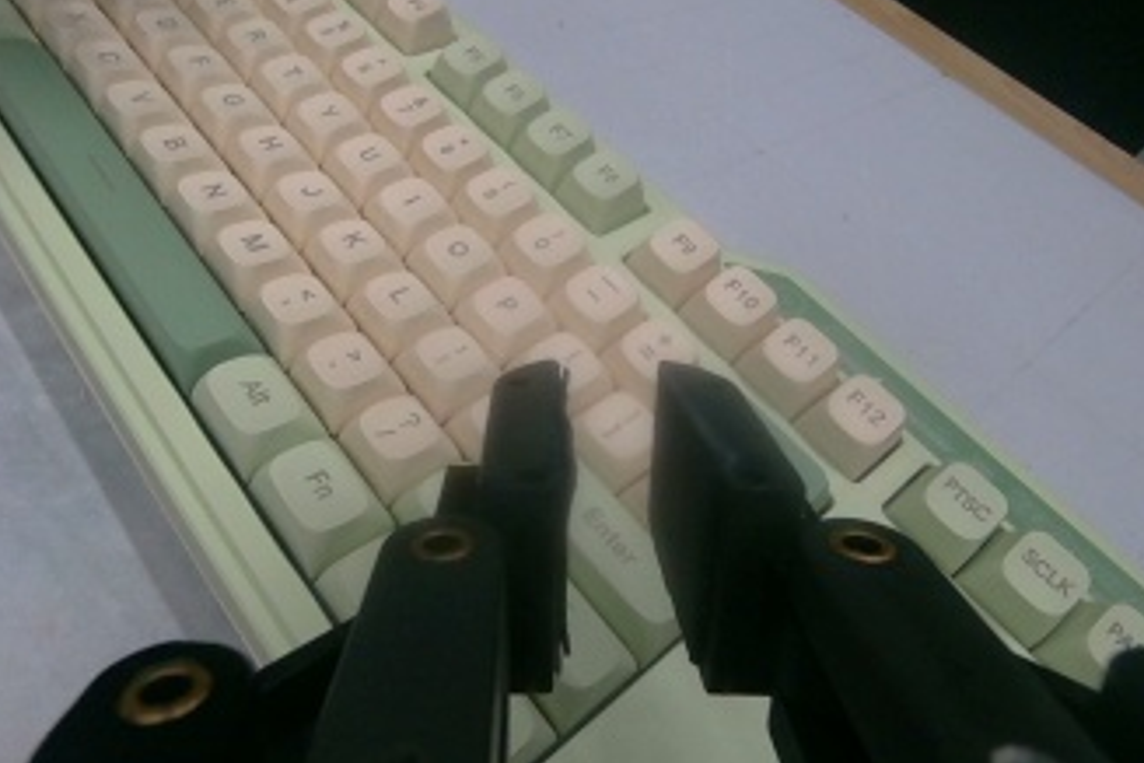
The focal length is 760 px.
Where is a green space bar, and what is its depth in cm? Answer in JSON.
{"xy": [176, 302], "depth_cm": 15.3}
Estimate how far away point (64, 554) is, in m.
0.15
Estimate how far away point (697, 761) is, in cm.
12.6
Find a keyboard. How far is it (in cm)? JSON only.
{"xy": [323, 225], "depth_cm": 17.4}
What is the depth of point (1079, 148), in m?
0.38
